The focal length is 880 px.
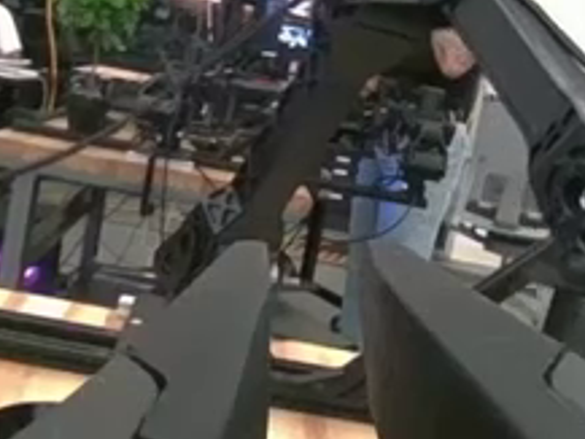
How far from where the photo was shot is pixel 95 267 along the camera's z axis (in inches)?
115.65

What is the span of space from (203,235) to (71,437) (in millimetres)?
686

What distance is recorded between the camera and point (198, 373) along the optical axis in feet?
0.234

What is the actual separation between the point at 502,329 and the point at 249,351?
0.024 metres

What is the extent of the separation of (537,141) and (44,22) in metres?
3.768

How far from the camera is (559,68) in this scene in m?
0.432

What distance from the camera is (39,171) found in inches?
79.02

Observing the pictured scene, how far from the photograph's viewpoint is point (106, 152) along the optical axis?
2022 millimetres

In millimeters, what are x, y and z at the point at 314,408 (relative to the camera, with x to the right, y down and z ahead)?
(17, 162, 782)

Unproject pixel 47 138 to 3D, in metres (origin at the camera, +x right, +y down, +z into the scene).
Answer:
(-0.589, -0.194, 2.054)

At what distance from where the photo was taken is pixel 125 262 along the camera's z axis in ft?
10.329

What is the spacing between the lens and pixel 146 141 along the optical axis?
2.120 meters

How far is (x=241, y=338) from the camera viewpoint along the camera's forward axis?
7.9cm

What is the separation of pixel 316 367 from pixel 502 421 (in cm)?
78.0

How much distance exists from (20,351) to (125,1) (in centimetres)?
292.4

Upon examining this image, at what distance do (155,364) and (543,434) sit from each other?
3.0 cm

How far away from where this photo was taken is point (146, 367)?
72 millimetres

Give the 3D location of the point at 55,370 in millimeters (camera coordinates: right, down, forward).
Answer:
(-205, 129, 756)
